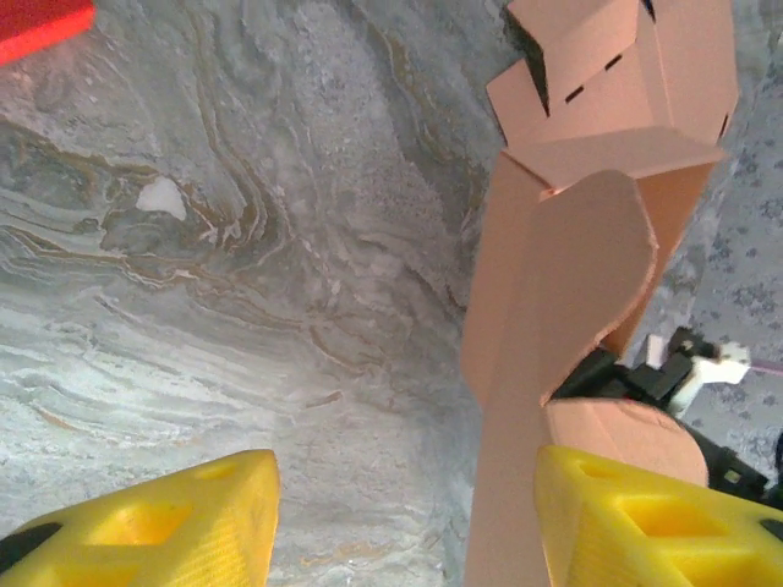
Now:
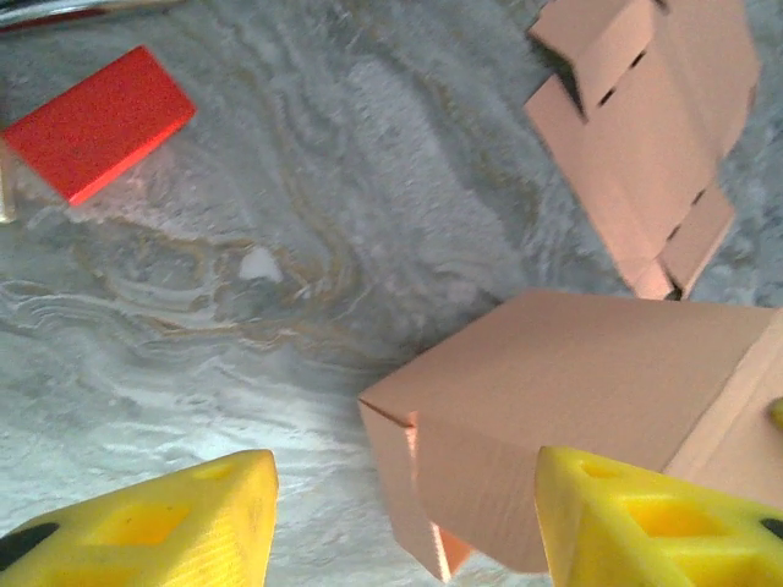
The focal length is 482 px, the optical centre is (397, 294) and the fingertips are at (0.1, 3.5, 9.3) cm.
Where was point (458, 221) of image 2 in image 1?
[394, 192]
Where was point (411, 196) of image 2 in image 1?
[346, 156]
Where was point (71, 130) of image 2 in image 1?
out of view
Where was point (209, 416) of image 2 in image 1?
[81, 347]
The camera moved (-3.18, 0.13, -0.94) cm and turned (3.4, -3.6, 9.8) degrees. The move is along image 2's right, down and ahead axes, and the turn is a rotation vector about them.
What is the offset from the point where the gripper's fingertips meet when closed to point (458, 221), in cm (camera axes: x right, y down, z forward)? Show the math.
Match in image 1: (394, 192)
Lens distortion: small
Without the rotation = (394, 192) rotated by (-3.4, 3.6, -9.8) degrees = (409, 221)
Disparity in x = 409 − 458 = -49 px
Pixels from centre = 409 − 397 = 12 px
Depth = (focal length × move right − pixels from centre × move ahead) ÷ disparity = (482 × (-3.18) − 12 × (-0.94)) ÷ (-49) = (-1532.76 − (-11.28)) ÷ (-49) = -1521.48 ÷ (-49) = 31.1 cm
Right of the camera = (x − centre x) × depth ÷ focal length = (458 − 397) × 31.1 ÷ 482 = 3.9 cm
Down from the camera = (y − centre y) × depth ÷ focal length = (221 − 294) × 31.1 ÷ 482 = -4.7 cm
From the fingertips = (right, down, depth) − fingertips = (3.9, -4.7, 31.1) − (0.1, 3.5, 9.3) = (3.8, -8.2, 21.8) cm
Would the fingertips close on that exact spot? no
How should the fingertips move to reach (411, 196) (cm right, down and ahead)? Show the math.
Match in image 1: (346, 156)
Lens distortion: small
Without the rotation = (346, 156) rotated by (-3.4, 3.6, -9.8) degrees = (357, 195)
Disparity in x = 357 − 411 = -54 px
Pixels from centre = 357 − 397 = -40 px
Depth = (focal length × move right − pixels from centre × move ahead) ÷ disparity = (482 × (-3.18) − (-40) × (-0.94)) ÷ (-54) = (-1532.76 − 37.6) ÷ (-54) = -1570.36 ÷ (-54) = 29.1 cm
Right of the camera = (x − centre x) × depth ÷ focal length = (411 − 397) × 29.1 ÷ 482 = 0.8 cm
Down from the camera = (y − centre y) × depth ÷ focal length = (196 − 294) × 29.1 ÷ 482 = -5.9 cm
From the fingertips = (right, down, depth) − fingertips = (0.8, -5.9, 29.1) − (0.1, 3.5, 9.3) = (0.7, -9.4, 19.8) cm
Would the fingertips close on that exact spot? no
